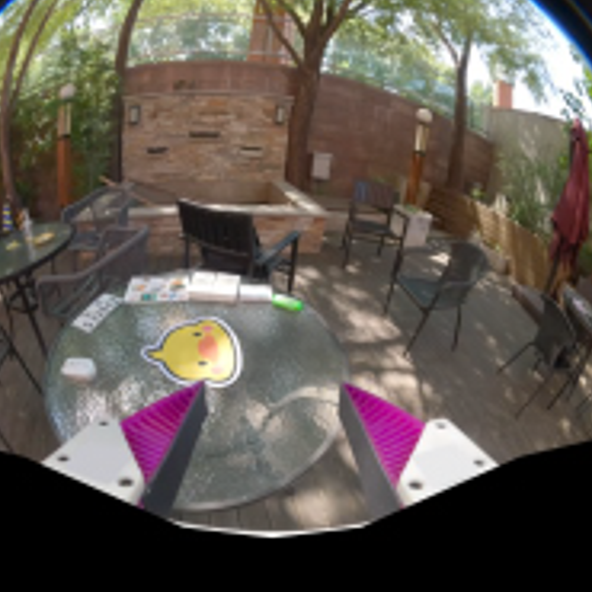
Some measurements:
Q1. What's the camera's distance to the round grey table @ (299, 376) (feet)? Answer in JSON.
A1. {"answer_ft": 2.1}

Q2. how far apart the dark chair @ (235, 238) and the point at (267, 260)
(in feet) Answer in JSON.
A2. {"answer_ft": 0.7}

Q3. Find a white card. Give the pixel, then the depth in feet. Answer in JSON.
A3. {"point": [94, 312], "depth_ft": 2.2}

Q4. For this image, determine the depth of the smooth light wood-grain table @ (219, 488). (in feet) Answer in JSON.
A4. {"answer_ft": null}

